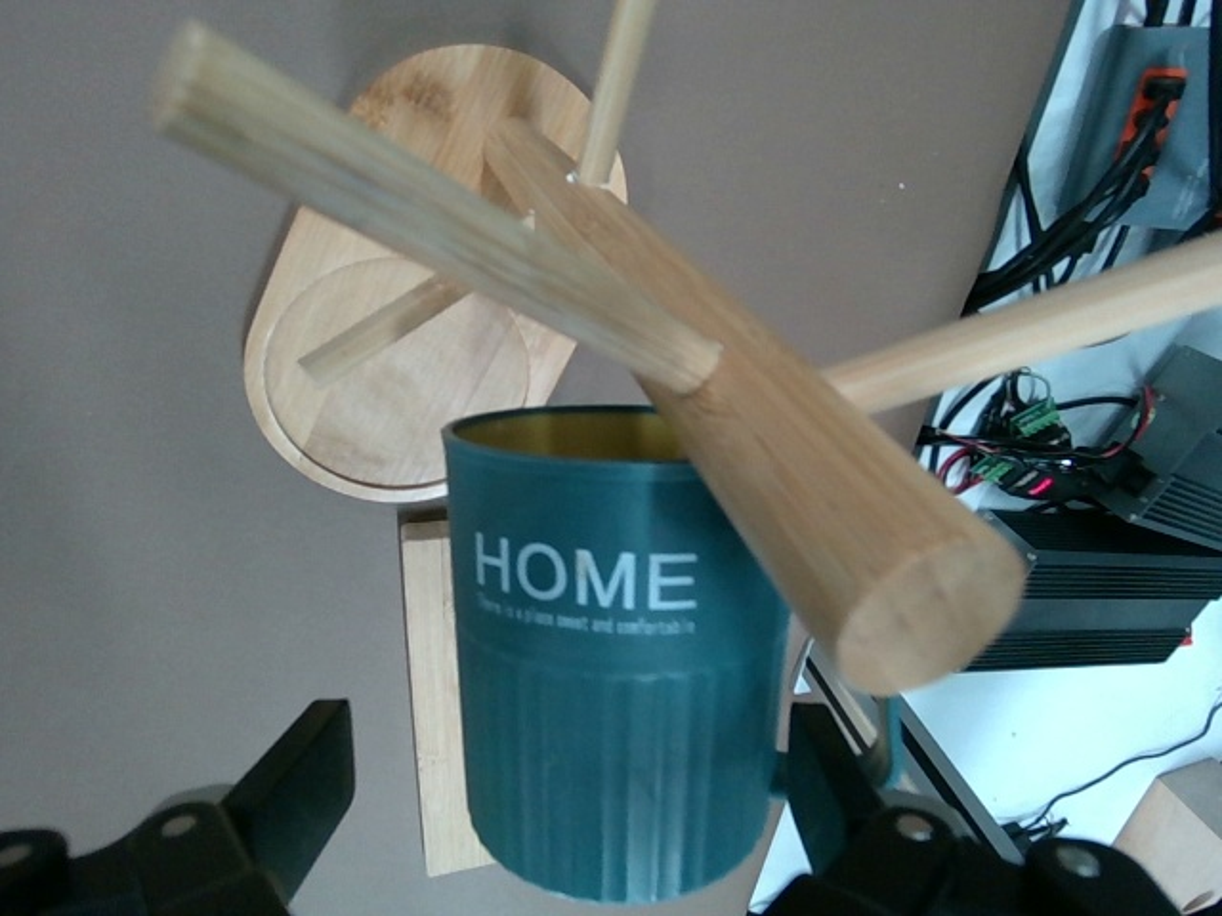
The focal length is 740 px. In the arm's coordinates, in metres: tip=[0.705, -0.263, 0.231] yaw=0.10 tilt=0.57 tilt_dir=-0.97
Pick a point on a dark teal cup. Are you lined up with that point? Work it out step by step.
Dark teal cup: at (615, 735)
Spot straight below the gripper: (570, 746)
Offset right in the image ≈ 0.006 m
Offset up in the image ≈ 0.022 m
Image right, in the arm's axes = (cos(yaw), sin(yaw)) = (cos(0.10), sin(0.10)) = (0.995, 0.100)
Image up, in the arm's axes = (-sin(yaw), cos(yaw)) = (-0.100, 0.995)
Move = offset right · image right + offset up · image up = 0.006 · (0.995, 0.100) + 0.022 · (-0.100, 0.995) = (0.004, 0.022) m
New position = tip + move = (0.705, -0.263) + (0.004, 0.022) = (0.709, -0.241) m
Distance to move = √(0.004² + 0.022²) = 0.022 m
Lined up (within 0.02 m)? 0.022 ≥ 0.02, so no
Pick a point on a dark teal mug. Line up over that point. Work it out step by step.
Dark teal mug: at (615, 647)
Spot straight below the gripper: (570, 746)
Offset right in the image ≈ 0.008 m
Offset up in the image ≈ 0.039 m
Image right, in the arm's axes = (cos(yaw), sin(yaw)) = (cos(0.10), sin(0.10)) = (0.995, 0.100)
Image up, in the arm's axes = (-sin(yaw), cos(yaw)) = (-0.100, 0.995)
Move = offset right · image right + offset up · image up = 0.008 · (0.995, 0.100) + 0.039 · (-0.100, 0.995) = (0.004, 0.040) m
New position = tip + move = (0.705, -0.263) + (0.004, 0.040) = (0.709, -0.223) m
Distance to move = √(0.004² + 0.040²) = 0.040 m
Lined up before moving (within 0.02 m)? 0.040 ≥ 0.02, so no
